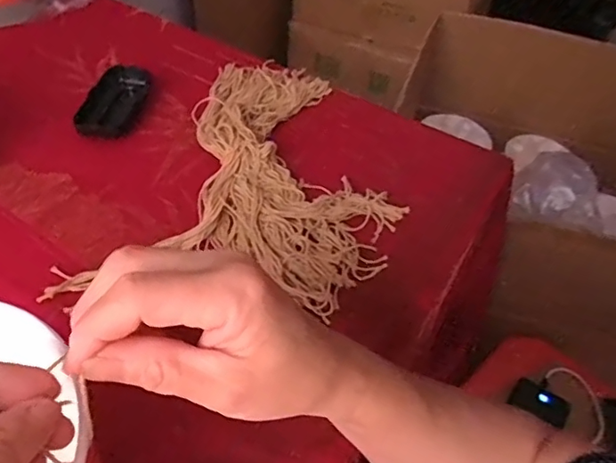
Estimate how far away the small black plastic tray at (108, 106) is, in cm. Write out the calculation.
Endpoints: (138, 66), (94, 137)
Actual span: about 9.1 cm
Span in pixels = sqrt((138 - 94)^2 + (137 - 66)^2) = 84 px
Focal length: about 530 px
Distance from the camera = focal length * actual span / span in pixels = 530 * 9.1 / 84 = 57.4 cm
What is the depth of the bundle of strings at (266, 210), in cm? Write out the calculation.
Endpoints: (191, 111), (410, 210)
Actual span: about 23.3 cm
Span in pixels = sqrt((410 - 191)^2 + (210 - 111)^2) = 240 px
Distance from the camera = focal length * actual span / span in pixels = 530 * 23.3 / 240 = 51.5 cm
